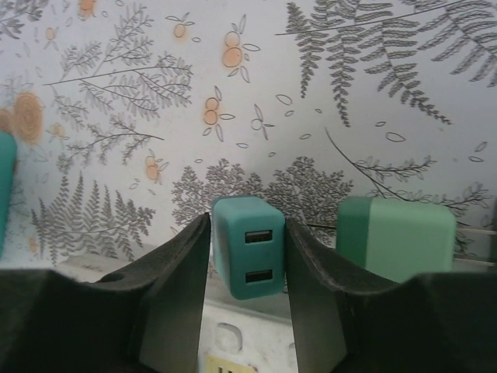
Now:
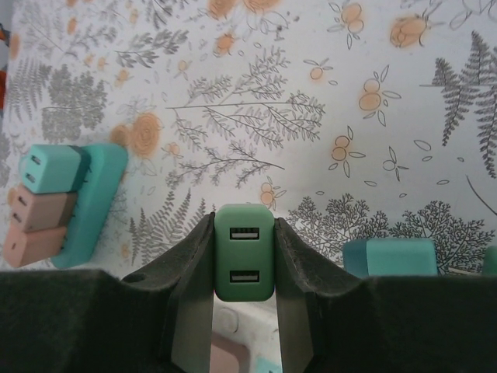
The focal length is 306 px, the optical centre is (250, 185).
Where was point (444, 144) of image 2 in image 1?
[303, 96]
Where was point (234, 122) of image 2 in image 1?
[111, 94]
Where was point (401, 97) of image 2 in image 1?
[260, 49]
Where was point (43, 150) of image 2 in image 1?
out of view
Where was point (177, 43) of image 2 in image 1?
[40, 6]
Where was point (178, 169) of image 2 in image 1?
[67, 152]
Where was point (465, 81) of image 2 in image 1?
[315, 26]
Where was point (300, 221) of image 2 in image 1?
[185, 192]
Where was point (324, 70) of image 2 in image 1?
[186, 26]
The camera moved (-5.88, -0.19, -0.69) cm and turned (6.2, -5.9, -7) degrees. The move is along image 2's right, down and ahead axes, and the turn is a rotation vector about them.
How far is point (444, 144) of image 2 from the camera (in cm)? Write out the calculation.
Same point in image 1: (303, 96)
Lens distortion: small
Corrected for the turn = (303, 96) rotated by (-6.2, 5.9, 7) degrees = (343, 138)
Disparity in x = 343 - 444 = -101 px
Pixels from centre = 343 - 250 = 93 px
Depth = (focal length * move right - pixels from centre * move ahead) / disparity = (306 * (-5.88) - 93 * (-0.69)) / (-101) = (-1799.28 - (-64.17)) / (-101) = -1735.11 / (-101) = 17.2 cm
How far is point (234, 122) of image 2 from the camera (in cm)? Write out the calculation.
Same point in image 1: (111, 94)
Lens distortion: small
Corrected for the turn = (111, 94) rotated by (-6.2, 5.9, 7) degrees = (160, 118)
Disparity in x = 160 - 234 = -74 px
Pixels from centre = 160 - 250 = -90 px
Depth = (focal length * move right - pixels from centre * move ahead) / disparity = (306 * (-5.88) - (-90) * (-0.69)) / (-74) = (-1799.28 - 62.1) / (-74) = -1861.38 / (-74) = 25.2 cm
